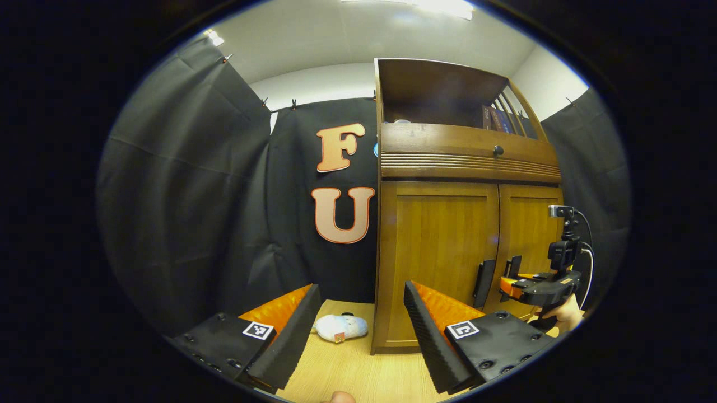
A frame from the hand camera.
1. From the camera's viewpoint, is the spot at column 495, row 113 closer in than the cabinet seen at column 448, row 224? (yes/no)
No.
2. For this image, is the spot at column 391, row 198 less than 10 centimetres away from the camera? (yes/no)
No.
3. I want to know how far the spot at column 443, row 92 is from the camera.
60.5 centimetres.
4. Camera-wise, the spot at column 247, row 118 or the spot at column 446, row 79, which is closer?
The spot at column 446, row 79.
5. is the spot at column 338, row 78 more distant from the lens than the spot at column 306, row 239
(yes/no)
Yes.
